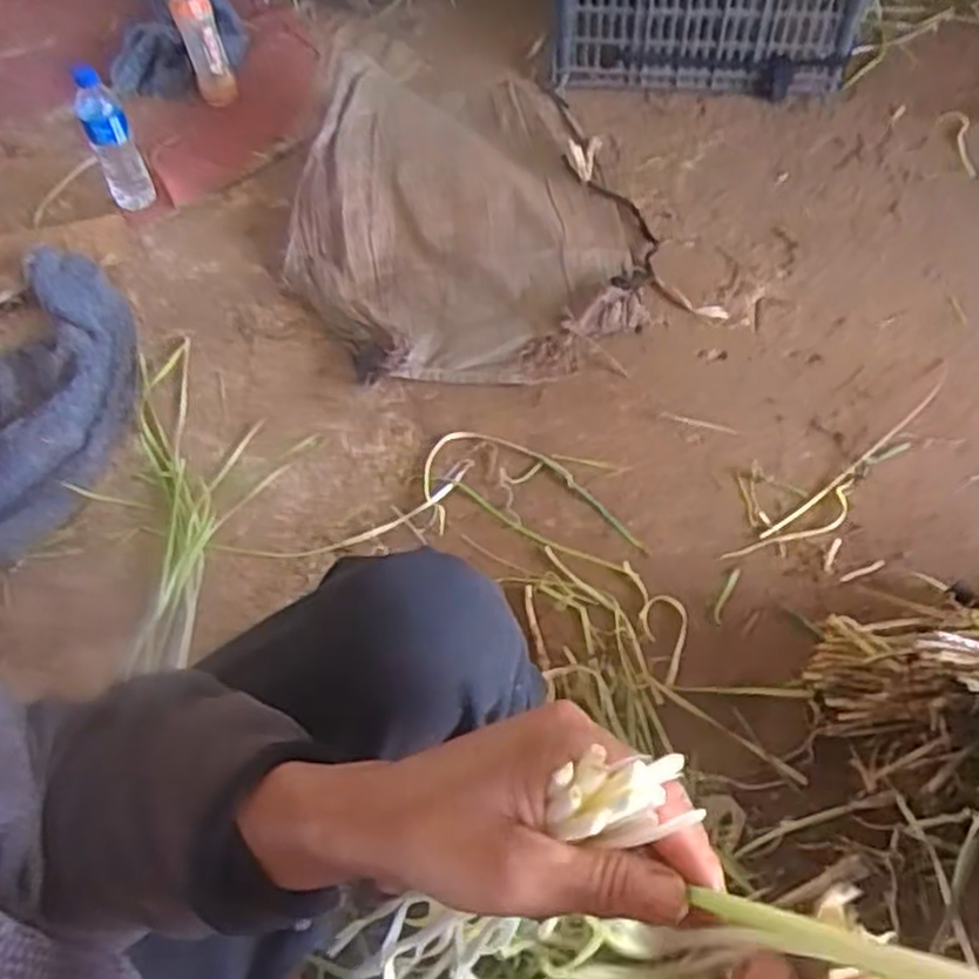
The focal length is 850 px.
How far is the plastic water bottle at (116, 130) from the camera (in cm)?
127.4
